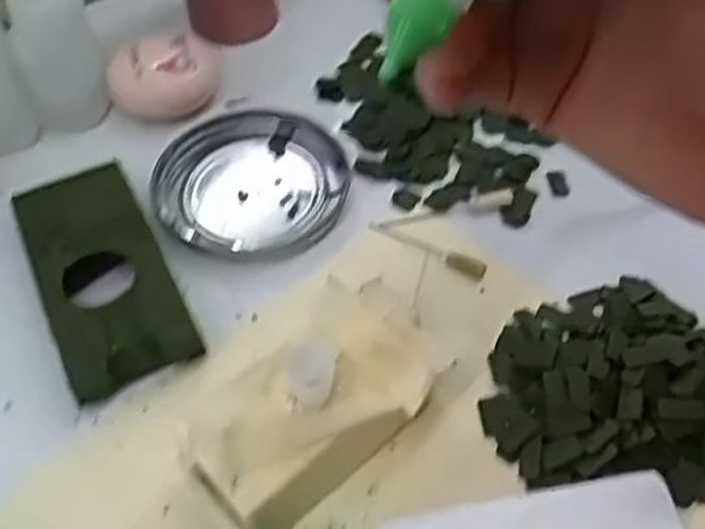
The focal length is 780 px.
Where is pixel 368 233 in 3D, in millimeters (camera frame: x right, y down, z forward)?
(6, -12, 309)

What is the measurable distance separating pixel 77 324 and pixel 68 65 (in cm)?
13.3

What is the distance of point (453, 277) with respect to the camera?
0.296 meters

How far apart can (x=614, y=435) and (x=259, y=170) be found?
176 mm

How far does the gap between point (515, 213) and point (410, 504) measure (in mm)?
128

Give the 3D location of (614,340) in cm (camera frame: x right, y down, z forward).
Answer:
(8.8, 2.5, 26.4)

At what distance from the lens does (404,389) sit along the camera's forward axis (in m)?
0.226

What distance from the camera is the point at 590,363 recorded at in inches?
10.18

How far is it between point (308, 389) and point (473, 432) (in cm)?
6.7

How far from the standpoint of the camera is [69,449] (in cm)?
25.8

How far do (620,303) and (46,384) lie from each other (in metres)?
0.205

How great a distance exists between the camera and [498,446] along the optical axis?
0.829ft

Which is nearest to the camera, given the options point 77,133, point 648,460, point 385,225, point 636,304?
point 648,460

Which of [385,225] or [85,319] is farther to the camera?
[385,225]

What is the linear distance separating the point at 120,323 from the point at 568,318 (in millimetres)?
157

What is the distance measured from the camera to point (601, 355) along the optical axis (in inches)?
10.21

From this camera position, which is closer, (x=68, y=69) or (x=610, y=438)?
(x=610, y=438)

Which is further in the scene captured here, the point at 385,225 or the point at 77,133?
the point at 77,133

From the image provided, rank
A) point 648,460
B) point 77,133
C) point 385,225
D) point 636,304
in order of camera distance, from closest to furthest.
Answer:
point 648,460
point 636,304
point 385,225
point 77,133

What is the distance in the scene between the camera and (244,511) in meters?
0.212

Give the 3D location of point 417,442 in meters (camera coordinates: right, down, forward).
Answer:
(0.021, 0.058, 0.257)

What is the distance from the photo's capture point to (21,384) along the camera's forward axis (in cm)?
27.1

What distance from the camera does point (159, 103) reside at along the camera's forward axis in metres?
0.345
